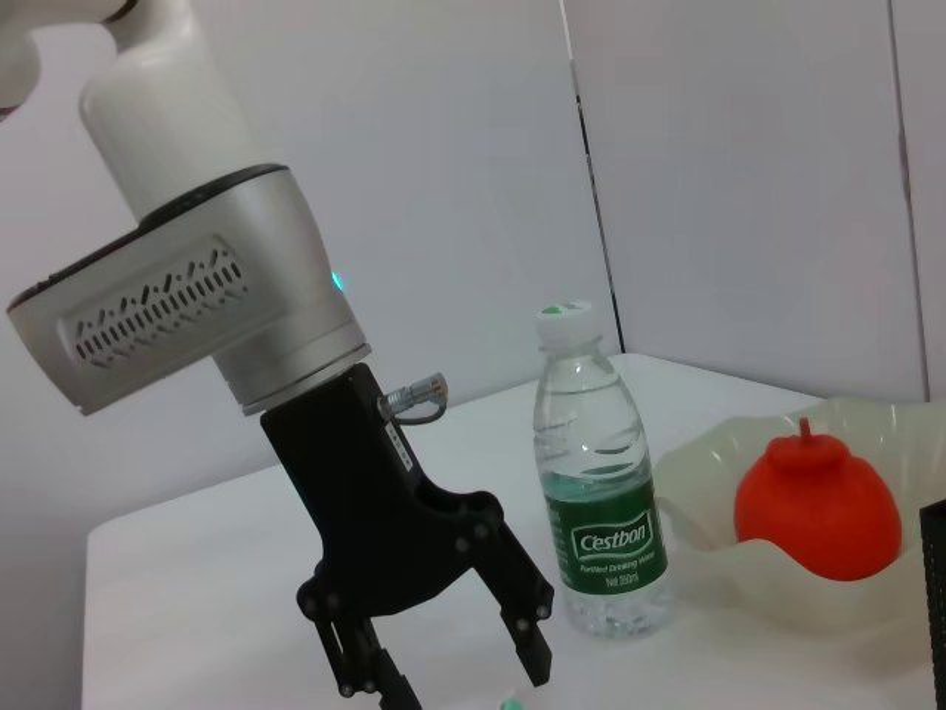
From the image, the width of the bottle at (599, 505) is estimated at 2.3 inches.
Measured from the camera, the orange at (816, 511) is 18.9 inches away.
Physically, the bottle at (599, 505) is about 7.1 inches in length.
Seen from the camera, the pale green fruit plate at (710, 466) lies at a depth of 22.3 inches.
